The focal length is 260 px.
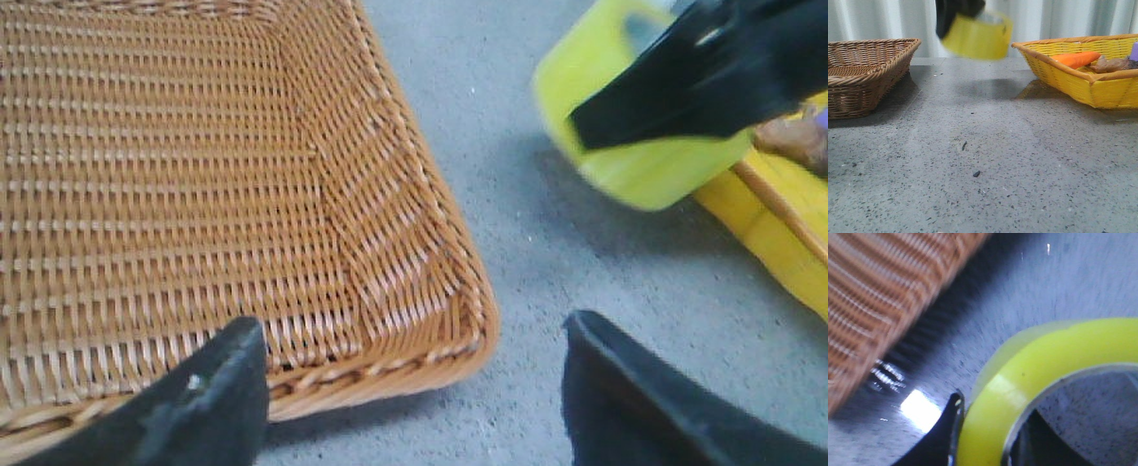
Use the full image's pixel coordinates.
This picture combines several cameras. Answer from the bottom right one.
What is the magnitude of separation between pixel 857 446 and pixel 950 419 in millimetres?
162

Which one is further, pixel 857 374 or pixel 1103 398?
pixel 1103 398

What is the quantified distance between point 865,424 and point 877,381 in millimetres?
36

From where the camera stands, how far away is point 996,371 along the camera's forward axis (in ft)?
0.281

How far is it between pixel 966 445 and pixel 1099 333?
0.052 meters

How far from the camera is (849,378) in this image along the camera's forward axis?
17.1 cm

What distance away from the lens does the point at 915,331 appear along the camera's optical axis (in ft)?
0.741

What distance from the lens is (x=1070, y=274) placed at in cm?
22.9

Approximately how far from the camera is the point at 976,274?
0.234 meters

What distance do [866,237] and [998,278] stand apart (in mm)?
127

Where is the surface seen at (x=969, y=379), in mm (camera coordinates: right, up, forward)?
(-11, -25, 216)

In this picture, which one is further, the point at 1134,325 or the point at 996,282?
the point at 996,282

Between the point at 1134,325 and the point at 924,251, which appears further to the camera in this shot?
the point at 924,251

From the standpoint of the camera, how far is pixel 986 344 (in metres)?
0.220

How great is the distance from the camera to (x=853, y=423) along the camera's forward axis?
0.708ft

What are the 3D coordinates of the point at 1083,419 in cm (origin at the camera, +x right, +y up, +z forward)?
(7.9, -5.4, 20.6)

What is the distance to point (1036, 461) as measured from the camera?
2.57 inches
